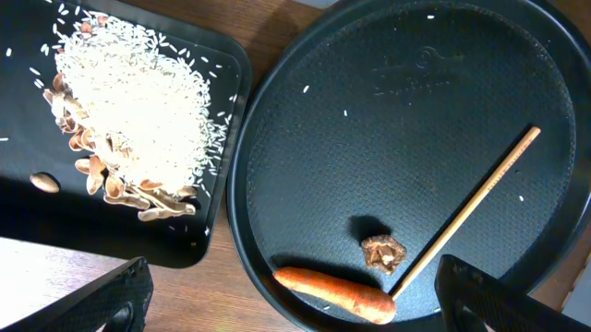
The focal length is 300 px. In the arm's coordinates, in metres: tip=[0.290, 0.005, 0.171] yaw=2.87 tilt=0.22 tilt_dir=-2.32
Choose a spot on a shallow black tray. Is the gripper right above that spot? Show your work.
Shallow black tray: at (66, 219)
Where the gripper would land: (274, 153)
Error right in the picture ≈ -0.184 m
Error up in the picture ≈ -0.056 m
Picture right, in the arm's axes = (cos(yaw), sin(yaw)) = (cos(2.87), sin(2.87)) = (-0.963, 0.268)
Picture up, in the arm's axes = (-sin(yaw), cos(yaw)) = (-0.268, -0.963)
Move = error right · picture right + error up · picture up = -0.184 · (-0.963, 0.268) + (-0.056) · (-0.268, -0.963) = (0.192, 0.005) m
Target = tip + move = (0.290, 0.005) + (0.192, 0.005) = (0.482, 0.010) m
Length of the move = √(0.192² + 0.005²) = 0.192 m
Lined up (within 0.02 m)? 0.192 ≥ 0.02, so no
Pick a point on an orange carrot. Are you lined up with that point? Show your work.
Orange carrot: at (360, 299)
Where the gripper would land: (274, 153)
Error right in the picture ≈ 0.082 m
Error up in the picture ≈ -0.143 m
Picture right, in the arm's axes = (cos(yaw), sin(yaw)) = (cos(2.87), sin(2.87)) = (-0.963, 0.268)
Picture up, in the arm's axes = (-sin(yaw), cos(yaw)) = (-0.268, -0.963)
Move = error right · picture right + error up · picture up = 0.082 · (-0.963, 0.268) + (-0.143) · (-0.268, -0.963) = (-0.041, 0.160) m
Target = tip + move = (0.290, 0.005) + (-0.041, 0.160) = (0.249, 0.165) m
Length of the move = √((-0.041)² + 0.160²) = 0.165 m
Lined up (within 0.02 m)? 0.165 ≥ 0.02, so no
